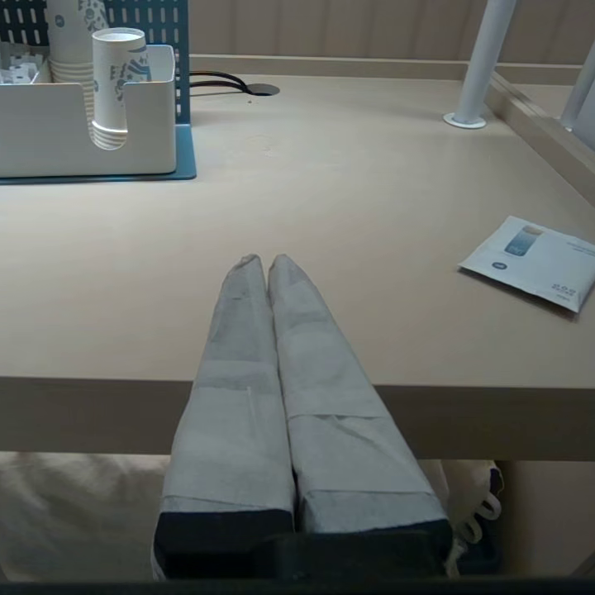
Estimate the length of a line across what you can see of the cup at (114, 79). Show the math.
Physical size ≈ 5.9 cm
Opposite edges: (93, 80), (151, 79)
Size in the image = √((151 − 93)² + (80 − 79)²) = 58 px
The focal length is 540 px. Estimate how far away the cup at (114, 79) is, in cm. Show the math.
Distance = focal length × physical size / size in the image = 540 × 5.9 / 58 = 54.9 cm
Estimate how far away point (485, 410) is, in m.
0.393
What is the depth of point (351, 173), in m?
0.629
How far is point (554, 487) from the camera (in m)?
0.627
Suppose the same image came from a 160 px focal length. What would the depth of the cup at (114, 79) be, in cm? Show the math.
Distance = focal length × physical size / size in the image = 160 × 5.9 / 58 = 16.3 cm
